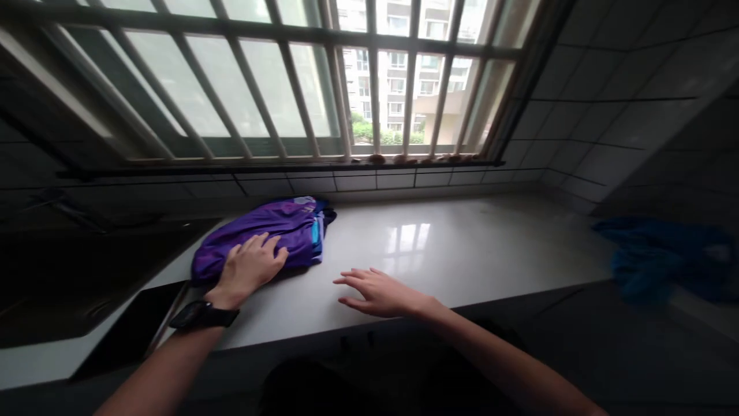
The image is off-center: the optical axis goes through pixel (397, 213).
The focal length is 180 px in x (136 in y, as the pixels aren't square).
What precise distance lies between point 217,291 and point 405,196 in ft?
1.992

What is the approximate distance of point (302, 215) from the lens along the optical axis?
50.0 centimetres

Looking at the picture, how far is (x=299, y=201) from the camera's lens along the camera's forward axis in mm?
561

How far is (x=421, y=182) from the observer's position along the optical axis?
0.723m

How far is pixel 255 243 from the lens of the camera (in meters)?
0.358

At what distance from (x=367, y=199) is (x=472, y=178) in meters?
0.449

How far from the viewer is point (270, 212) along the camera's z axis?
488 mm

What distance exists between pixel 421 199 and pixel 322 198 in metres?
0.381

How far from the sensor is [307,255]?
1.370 feet

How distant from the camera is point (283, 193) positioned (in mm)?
642

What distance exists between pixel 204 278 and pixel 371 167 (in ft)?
1.798

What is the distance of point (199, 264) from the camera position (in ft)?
1.177

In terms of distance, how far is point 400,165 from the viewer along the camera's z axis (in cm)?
65.1

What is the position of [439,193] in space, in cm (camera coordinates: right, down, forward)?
(17.4, -10.9, 75.2)

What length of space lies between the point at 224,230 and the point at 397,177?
21.06 inches

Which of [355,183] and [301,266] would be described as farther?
[355,183]

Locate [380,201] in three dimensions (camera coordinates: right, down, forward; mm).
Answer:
(-65, -66, 724)

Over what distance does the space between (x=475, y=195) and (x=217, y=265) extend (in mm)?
831

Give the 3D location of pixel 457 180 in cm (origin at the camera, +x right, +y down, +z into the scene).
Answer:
(24.8, -18.1, 74.9)
